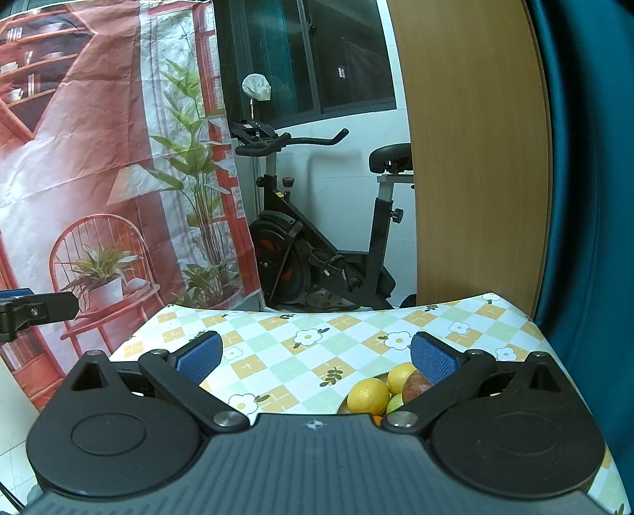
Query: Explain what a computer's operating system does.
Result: It manages the computer's hardware and lets other programs run on it.
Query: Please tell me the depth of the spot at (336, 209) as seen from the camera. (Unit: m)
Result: 1.49 m
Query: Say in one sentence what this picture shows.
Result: It shows a gripper in front of a table with fruit on a floral checkered cloth, with an exercise bike, a printed backdrop and a teal curtain behind it.
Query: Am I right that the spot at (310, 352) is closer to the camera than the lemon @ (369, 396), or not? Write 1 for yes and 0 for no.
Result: 0
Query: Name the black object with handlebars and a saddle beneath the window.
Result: It is a stationary exercise bike.
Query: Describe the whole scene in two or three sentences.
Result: A black and grey gripper with blue pads reaches toward a table covered with a checkered, floral cloth, where a bowl of fruit sits partly hidden. Behind the table are a printed backdrop of a room with plants and a red chair, a black exercise bike beneath a dark window, and a tan panel. A teal curtain hangs along the right side.
